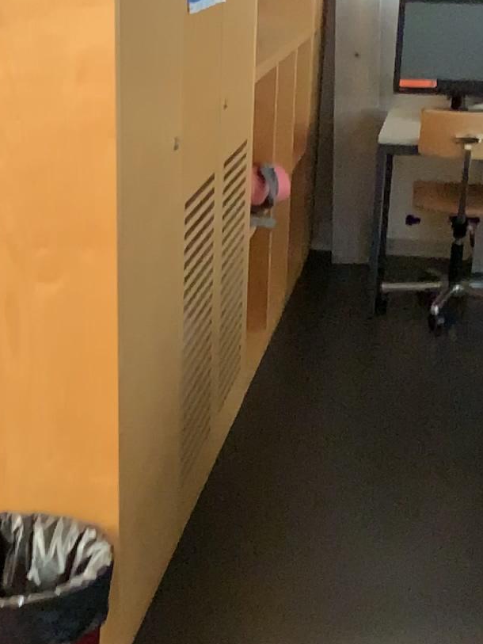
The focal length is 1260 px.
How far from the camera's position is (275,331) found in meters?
4.93

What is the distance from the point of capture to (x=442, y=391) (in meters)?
4.50

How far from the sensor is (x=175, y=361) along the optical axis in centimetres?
300

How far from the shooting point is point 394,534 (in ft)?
11.1

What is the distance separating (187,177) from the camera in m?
2.91

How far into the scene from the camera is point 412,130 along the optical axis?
4921mm

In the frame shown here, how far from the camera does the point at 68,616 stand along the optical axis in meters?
2.26

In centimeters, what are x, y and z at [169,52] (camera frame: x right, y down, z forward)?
(-15, -56, 266)

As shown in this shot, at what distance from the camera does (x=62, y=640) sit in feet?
7.37

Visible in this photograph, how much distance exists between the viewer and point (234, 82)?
3.65 m
